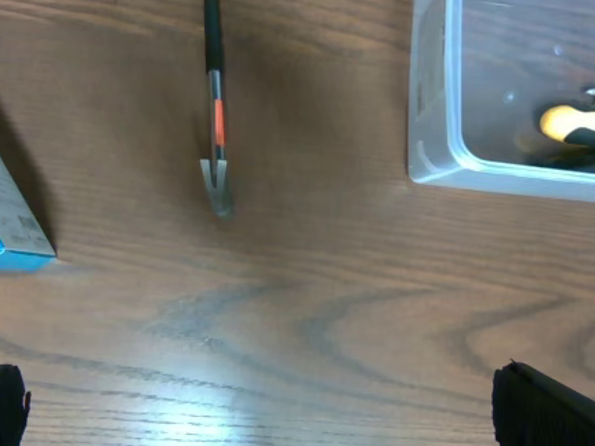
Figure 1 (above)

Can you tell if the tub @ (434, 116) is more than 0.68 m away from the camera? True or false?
false
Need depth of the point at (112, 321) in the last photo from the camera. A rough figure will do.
about 0.31 m
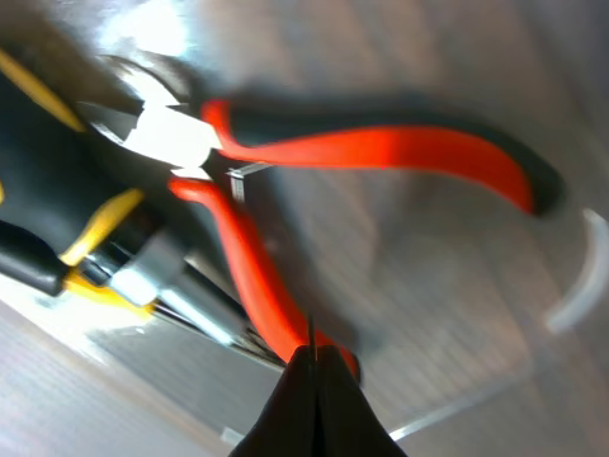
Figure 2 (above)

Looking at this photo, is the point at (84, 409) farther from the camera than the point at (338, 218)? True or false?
true
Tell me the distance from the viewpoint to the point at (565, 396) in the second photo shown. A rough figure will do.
about 0.14 m
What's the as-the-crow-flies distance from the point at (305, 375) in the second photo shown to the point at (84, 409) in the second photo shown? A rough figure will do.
about 0.13 m
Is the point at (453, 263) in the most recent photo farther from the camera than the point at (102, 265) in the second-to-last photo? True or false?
false
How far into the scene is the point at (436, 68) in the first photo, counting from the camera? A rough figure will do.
about 0.28 m
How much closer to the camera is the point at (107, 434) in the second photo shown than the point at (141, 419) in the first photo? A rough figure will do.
0.14 m
